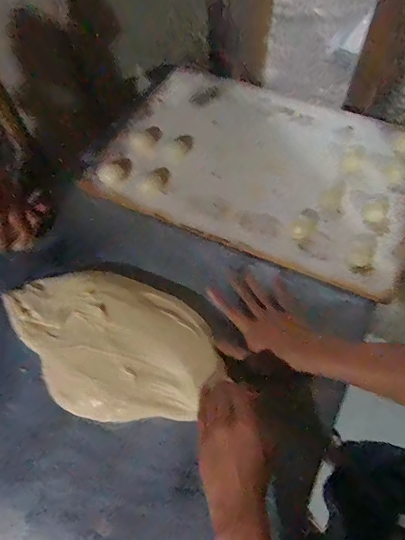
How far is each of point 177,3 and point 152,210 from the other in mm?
500

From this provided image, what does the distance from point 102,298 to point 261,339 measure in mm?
242

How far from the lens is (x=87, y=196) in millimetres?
673

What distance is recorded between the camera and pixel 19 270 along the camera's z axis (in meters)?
0.63

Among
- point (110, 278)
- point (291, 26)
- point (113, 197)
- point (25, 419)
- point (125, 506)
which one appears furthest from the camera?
point (291, 26)

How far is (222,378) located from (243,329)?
3.01 inches

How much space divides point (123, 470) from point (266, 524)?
192mm

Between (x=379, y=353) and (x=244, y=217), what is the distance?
1.068 feet

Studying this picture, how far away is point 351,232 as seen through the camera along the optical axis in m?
0.61

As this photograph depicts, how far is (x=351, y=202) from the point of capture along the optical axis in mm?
633

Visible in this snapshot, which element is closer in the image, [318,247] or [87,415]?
[87,415]

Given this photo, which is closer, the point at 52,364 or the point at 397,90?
the point at 52,364

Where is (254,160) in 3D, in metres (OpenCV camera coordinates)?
(0.108, -0.228, 0.733)

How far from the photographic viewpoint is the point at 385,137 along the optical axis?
0.70m

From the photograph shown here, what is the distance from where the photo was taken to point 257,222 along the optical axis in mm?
638

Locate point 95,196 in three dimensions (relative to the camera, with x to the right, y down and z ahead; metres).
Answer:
(-0.198, -0.137, 0.675)

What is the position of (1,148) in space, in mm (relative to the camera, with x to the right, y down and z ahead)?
(-336, -204, 616)

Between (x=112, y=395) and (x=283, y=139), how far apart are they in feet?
1.98

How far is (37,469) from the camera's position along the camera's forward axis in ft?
1.51

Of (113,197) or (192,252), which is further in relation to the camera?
(113,197)

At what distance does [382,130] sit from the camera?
2.356 ft

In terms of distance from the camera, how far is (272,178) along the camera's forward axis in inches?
27.35

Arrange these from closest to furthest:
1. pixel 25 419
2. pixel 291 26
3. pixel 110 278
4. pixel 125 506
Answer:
1. pixel 125 506
2. pixel 25 419
3. pixel 110 278
4. pixel 291 26
